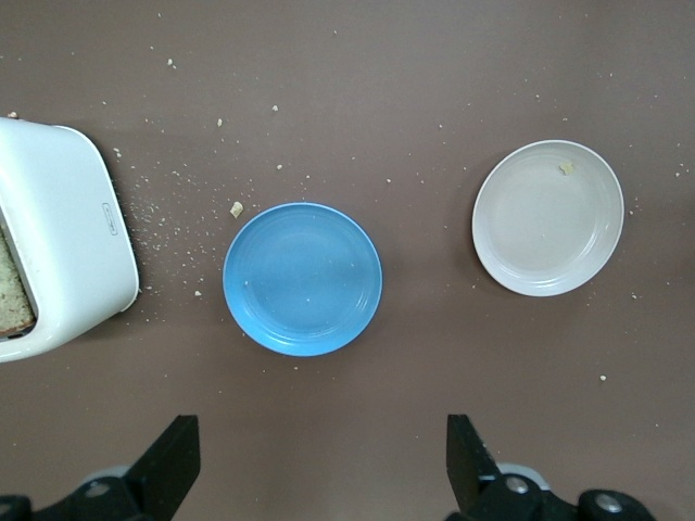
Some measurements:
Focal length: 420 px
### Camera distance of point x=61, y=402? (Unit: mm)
566 millimeters

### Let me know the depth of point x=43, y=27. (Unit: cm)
47.5 centimeters

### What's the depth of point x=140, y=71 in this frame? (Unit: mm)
489 millimeters

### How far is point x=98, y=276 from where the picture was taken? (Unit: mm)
437 millimeters

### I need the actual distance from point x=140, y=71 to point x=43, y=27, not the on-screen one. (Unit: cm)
11.1 centimeters

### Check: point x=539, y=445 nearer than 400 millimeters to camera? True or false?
false

